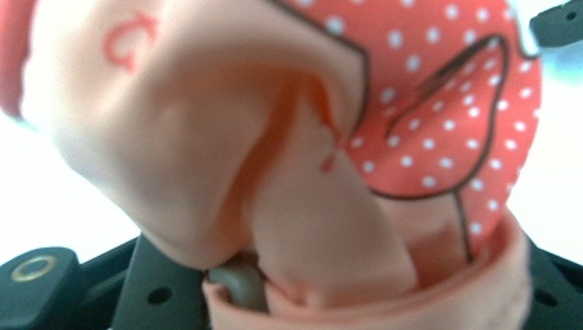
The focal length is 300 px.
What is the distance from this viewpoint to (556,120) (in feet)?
0.441

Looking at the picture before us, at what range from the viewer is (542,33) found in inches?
4.80

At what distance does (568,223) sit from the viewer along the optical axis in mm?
125

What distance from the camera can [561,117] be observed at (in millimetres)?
135

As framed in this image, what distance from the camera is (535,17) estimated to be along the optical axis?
12.0cm

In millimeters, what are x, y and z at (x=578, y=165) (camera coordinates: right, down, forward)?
(127, 0, 131)

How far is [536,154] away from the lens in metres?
0.131

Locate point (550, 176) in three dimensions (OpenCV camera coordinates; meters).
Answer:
(0.113, 0.005, 0.130)

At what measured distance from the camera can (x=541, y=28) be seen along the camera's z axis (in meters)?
0.120

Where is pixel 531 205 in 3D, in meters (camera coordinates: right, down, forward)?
(0.102, 0.017, 0.126)

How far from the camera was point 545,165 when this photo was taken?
130 mm

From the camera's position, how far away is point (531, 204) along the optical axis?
0.126m
